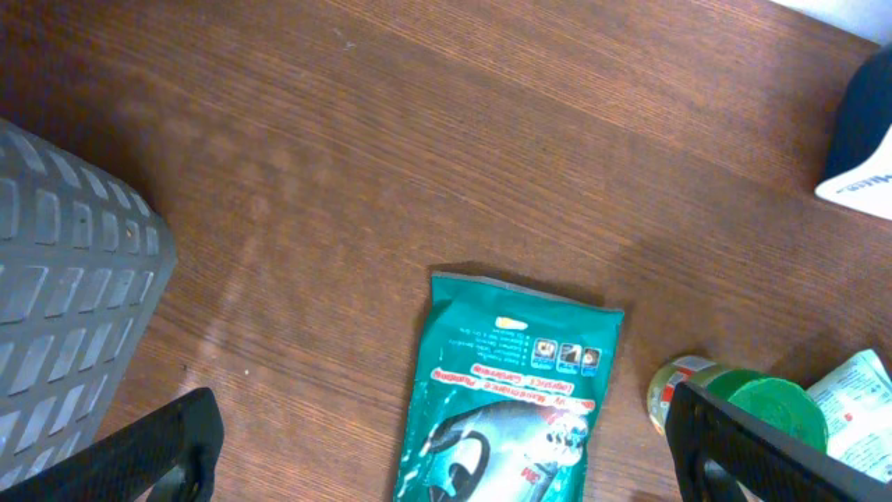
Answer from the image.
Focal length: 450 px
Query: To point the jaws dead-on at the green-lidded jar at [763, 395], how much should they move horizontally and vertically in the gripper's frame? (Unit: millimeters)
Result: right: 181 millimeters and down: 115 millimeters
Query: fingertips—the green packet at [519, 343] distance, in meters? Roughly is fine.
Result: 0.22 meters
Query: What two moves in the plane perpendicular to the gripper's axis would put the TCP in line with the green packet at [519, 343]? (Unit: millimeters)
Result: right: 50 millimeters and down: 122 millimeters
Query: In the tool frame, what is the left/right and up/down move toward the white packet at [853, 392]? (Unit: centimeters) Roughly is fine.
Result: right: 29 centimeters and down: 16 centimeters
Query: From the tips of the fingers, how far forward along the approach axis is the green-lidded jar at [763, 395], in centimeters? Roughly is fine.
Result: 12 centimeters
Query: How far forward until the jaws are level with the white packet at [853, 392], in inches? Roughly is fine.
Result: 7 inches
